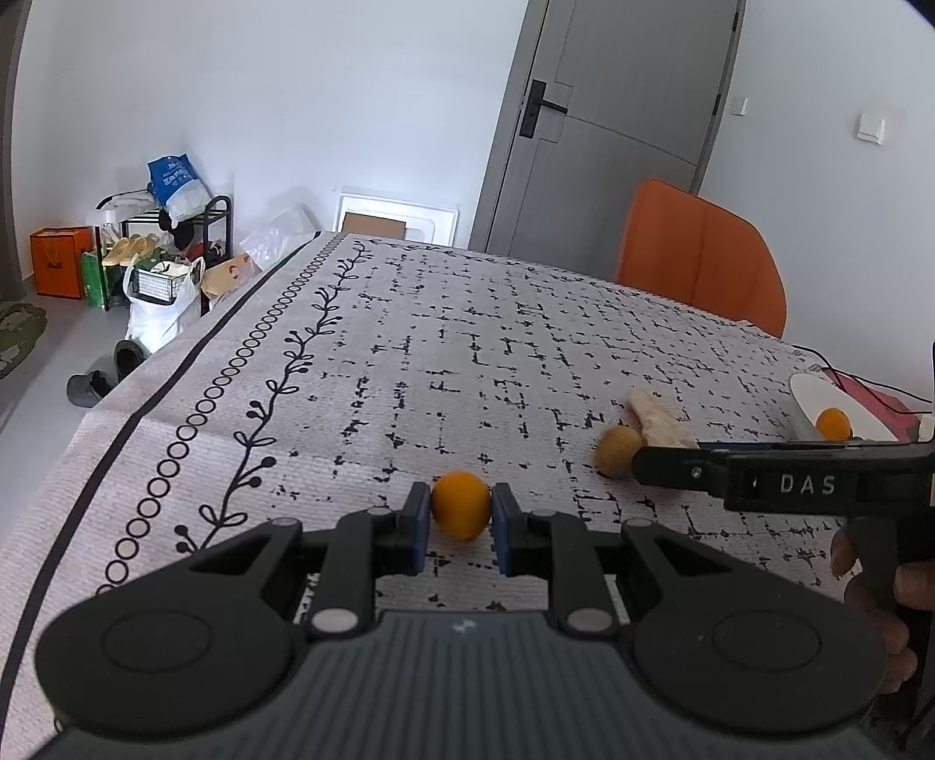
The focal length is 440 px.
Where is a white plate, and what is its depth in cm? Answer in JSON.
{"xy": [810, 398], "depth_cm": 30.5}
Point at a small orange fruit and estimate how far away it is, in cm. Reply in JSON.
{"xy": [460, 504], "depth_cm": 13.1}
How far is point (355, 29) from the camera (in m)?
1.10
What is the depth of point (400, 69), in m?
1.20
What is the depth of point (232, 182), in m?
1.37
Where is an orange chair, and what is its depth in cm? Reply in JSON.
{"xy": [702, 263], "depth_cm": 73.7}
